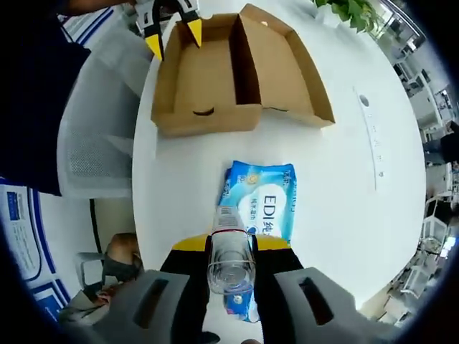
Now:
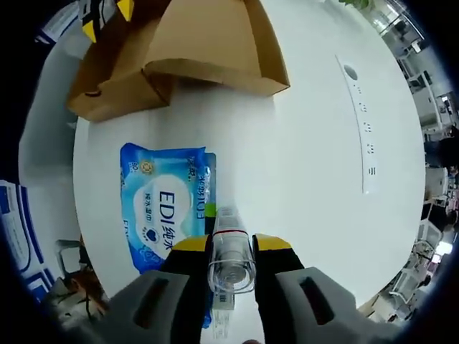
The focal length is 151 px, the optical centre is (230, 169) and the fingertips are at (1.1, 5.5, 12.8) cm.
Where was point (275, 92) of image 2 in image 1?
[324, 126]
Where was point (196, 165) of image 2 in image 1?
[291, 176]
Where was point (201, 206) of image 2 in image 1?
[294, 203]
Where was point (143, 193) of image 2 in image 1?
[250, 199]
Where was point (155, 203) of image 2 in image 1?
[260, 205]
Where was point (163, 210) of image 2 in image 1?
[267, 209]
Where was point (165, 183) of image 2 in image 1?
[269, 190]
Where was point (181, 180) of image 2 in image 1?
[279, 187]
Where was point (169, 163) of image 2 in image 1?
[272, 175]
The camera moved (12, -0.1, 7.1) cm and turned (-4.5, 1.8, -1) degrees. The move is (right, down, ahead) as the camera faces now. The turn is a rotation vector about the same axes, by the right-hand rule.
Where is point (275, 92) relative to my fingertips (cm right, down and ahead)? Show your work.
Match in image 1: (324, 126)
Lens distortion: too large to triangulate
Depth ≈ 17.0 cm
Right of the camera ≈ 5.8 cm
Down from the camera ≈ -9.9 cm
From the fingertips = (right, down, depth) - fingertips = (5.8, -9.9, 17.0) - (1.1, 5.5, 12.8) = (4.7, -15.4, 4.2) cm
Between the fingers? no
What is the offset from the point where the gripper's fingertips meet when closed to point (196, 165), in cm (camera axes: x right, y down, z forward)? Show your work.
Match in image 1: (291, 176)
Lens distortion: small
With the camera's turn undone = (291, 176) rotated by (4.5, -1.8, 1) degrees = (285, 165)
Parallax in x = 285 - 196 = 89 px
Pixels from centre = 285 - 230 = 55 px
Depth = (focal length · move right - pixels from centre · move ahead) / parallax = (151 · 12 - 55 · 7.1) / 89 = (1812 - 390.5) / 89 = 1421.5 / 89 = 16.0 cm
Right of the camera = (x - centre x) · depth / focal length = (196 - 230) · 16.0 / 151 = -3.6 cm
Down from the camera = (y - centre y) · depth / focal length = (165 - 169) · 16.0 / 151 = -0.4 cm
From the fingertips = (right, down, depth) - fingertips = (-3.6, -0.4, 16.0) - (1.1, 5.5, 12.8) = (-4.7, -5.9, 3.2) cm
Between the fingers? no
